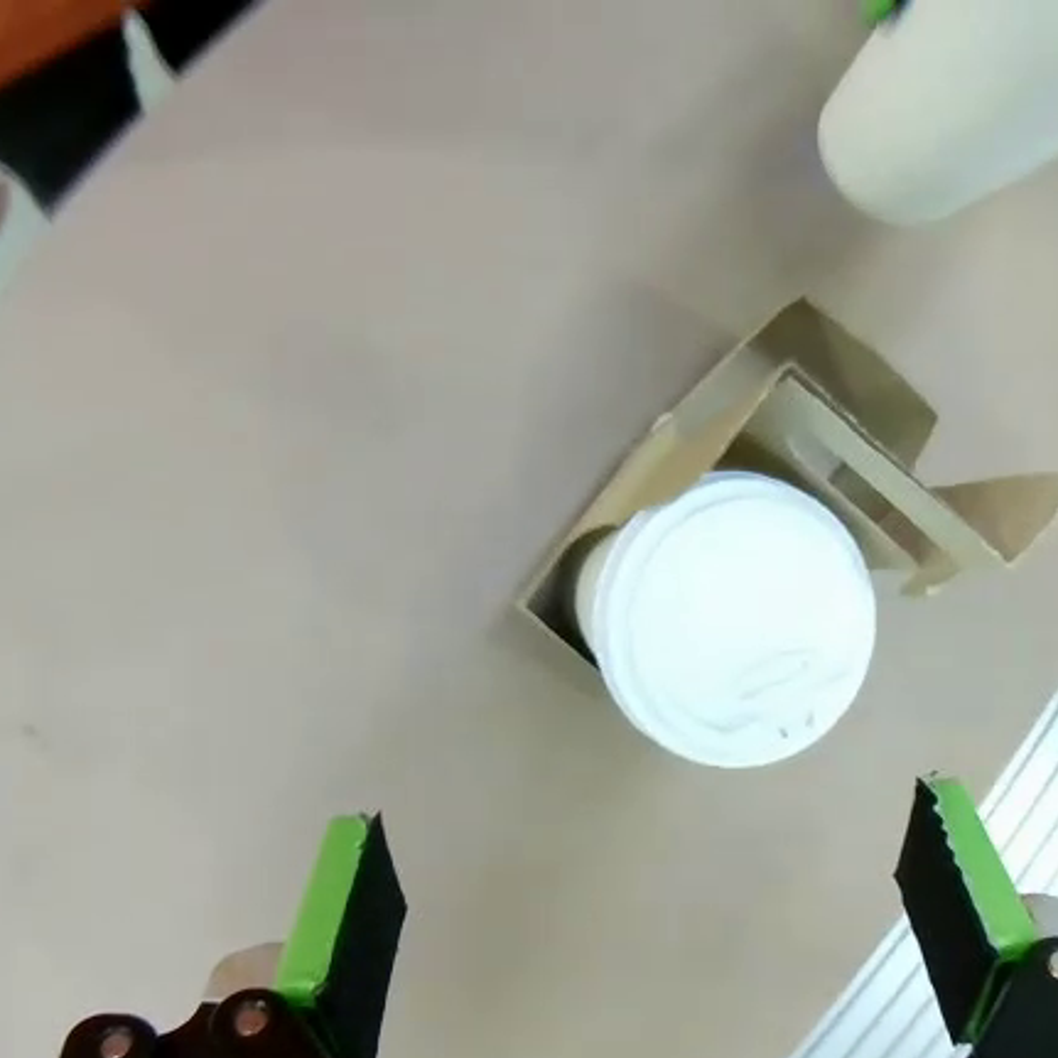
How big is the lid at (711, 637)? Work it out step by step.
Physical size ~ 8.9 cm
Endpoints: (614, 693), (859, 553)
Size in pixels = sqrt((859 - 614)**2 + (693 - 553)**2) = 282 px
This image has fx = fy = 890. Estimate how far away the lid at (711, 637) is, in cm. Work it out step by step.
Distance from the camera = focal length * physical size / size in pixels = 890 * 8.9 / 282 = 28.1 cm
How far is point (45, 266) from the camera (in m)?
0.392
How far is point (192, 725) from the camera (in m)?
0.409
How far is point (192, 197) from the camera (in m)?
0.404
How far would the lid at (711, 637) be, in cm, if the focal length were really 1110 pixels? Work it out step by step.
Distance from the camera = focal length * physical size / size in pixels = 1110 * 8.9 / 282 = 35.0 cm
